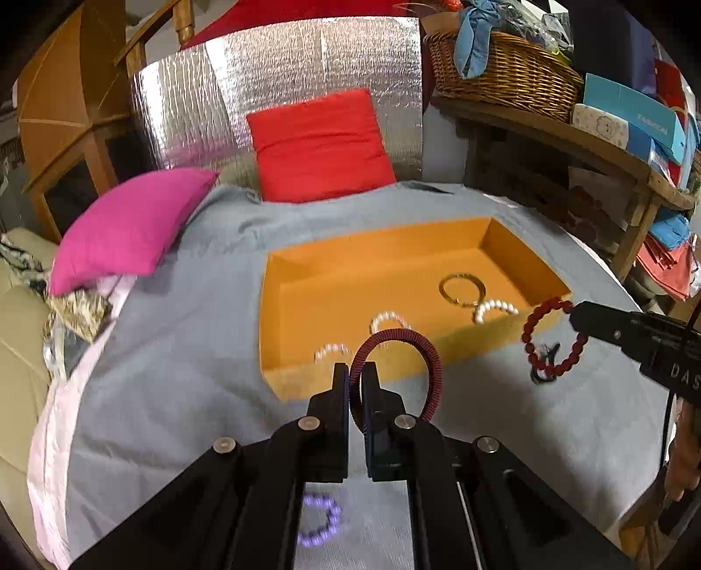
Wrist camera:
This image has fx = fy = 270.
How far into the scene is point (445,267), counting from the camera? 0.394 m.
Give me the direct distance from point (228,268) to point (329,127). 0.549 m.
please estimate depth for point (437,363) 0.117 m.
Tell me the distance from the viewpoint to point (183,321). 0.370 m.
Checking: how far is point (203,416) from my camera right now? 0.257 m.
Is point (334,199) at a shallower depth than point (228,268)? No.
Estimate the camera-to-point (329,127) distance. 0.695 m.
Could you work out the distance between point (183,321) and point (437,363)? 0.396 m.
